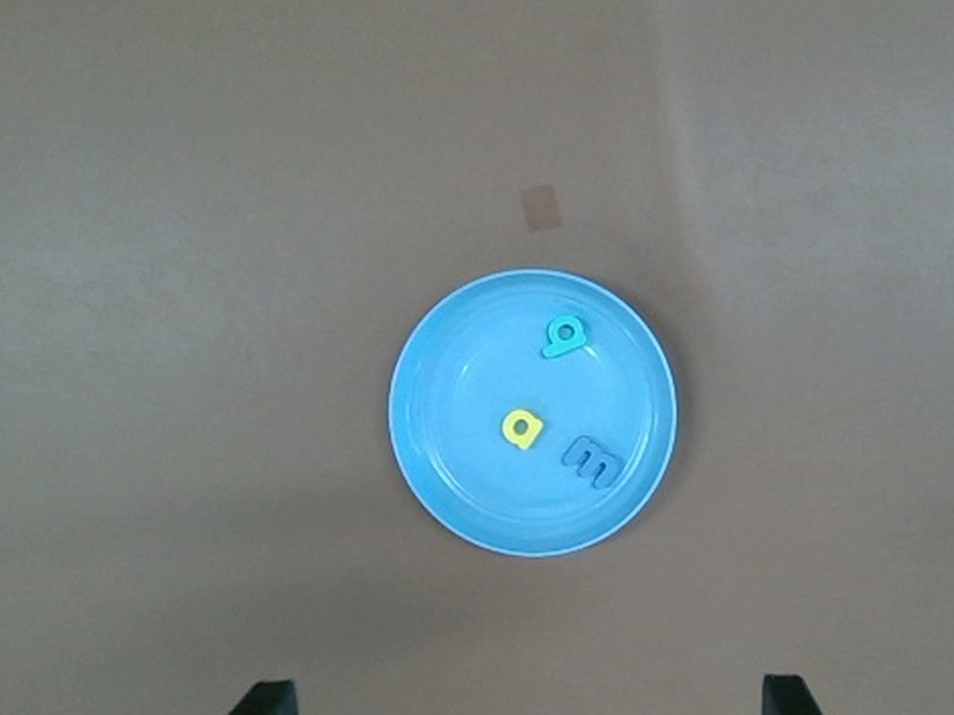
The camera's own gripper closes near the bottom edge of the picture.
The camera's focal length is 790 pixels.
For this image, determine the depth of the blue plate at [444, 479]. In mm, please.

557 mm

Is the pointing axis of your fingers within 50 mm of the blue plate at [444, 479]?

no

